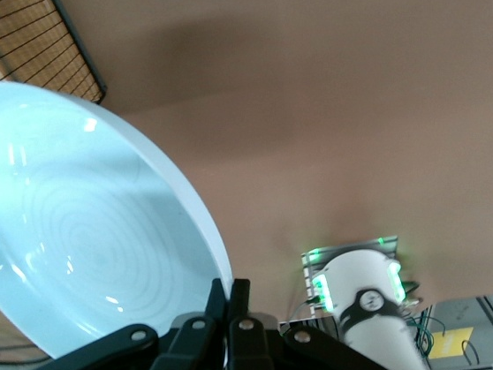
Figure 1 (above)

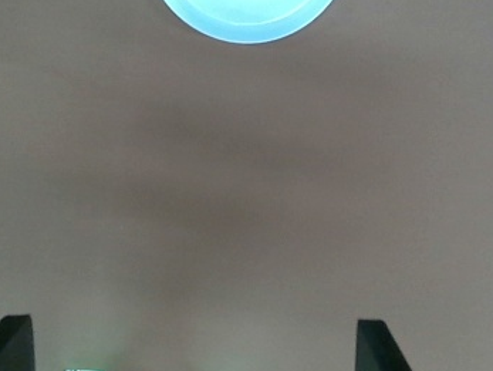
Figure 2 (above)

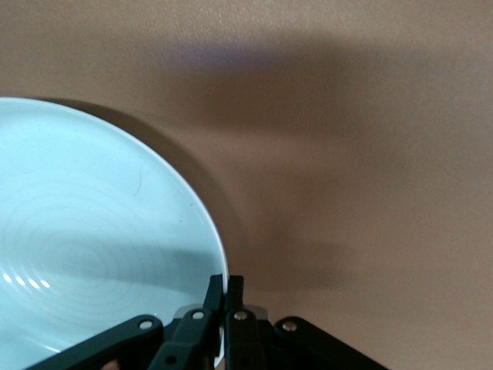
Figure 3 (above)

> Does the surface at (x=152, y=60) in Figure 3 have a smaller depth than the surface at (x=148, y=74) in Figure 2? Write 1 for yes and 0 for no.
1
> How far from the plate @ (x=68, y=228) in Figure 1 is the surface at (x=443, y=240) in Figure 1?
28.7 inches
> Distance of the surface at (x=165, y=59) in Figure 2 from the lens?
20.6 inches
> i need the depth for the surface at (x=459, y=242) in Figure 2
24.2 inches
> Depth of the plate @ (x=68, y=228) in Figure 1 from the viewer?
7.3 inches
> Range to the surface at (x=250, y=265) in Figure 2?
24.7 inches
